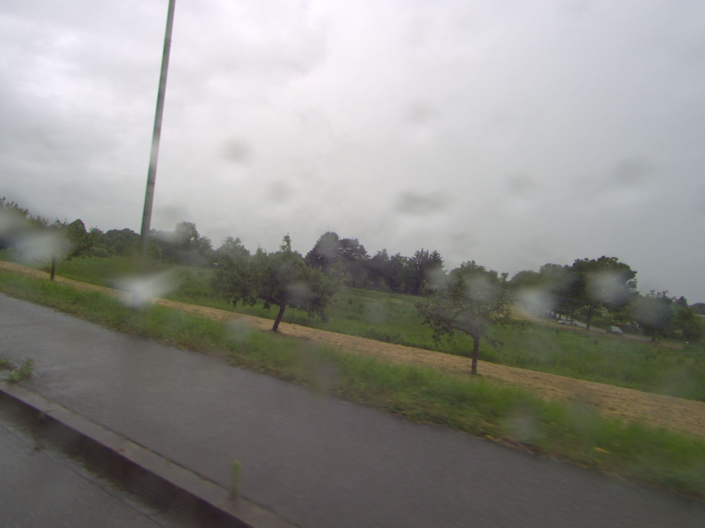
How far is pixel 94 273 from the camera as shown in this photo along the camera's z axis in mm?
53654

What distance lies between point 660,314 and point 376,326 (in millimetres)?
56665

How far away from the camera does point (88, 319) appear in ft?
23.4

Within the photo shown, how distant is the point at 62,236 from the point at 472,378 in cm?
3104

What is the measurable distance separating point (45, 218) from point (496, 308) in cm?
3271

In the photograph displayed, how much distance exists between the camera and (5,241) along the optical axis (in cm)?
3648

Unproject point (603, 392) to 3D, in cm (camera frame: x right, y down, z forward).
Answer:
(1166, 577, 2048)

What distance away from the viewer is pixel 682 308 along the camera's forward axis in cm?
7938

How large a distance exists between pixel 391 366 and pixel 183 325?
10.3 meters

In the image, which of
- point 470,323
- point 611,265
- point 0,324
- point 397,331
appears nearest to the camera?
point 0,324

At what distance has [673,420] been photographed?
13.9 meters

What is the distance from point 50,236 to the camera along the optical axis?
32.4 m

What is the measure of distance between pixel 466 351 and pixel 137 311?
24239 millimetres

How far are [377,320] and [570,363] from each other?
15.2 metres

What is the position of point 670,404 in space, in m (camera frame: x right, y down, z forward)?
(13.85, 5.90, 19.25)

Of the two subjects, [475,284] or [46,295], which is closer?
[46,295]

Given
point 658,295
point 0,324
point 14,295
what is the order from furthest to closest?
point 658,295 → point 14,295 → point 0,324

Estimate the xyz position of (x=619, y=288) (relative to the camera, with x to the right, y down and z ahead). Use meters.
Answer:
(42.26, 3.86, 70.28)

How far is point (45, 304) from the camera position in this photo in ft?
26.2

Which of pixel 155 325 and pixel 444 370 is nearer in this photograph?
pixel 155 325

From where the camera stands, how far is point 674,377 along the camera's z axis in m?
26.4

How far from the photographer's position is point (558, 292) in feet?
251

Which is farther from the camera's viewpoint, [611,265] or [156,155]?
[611,265]
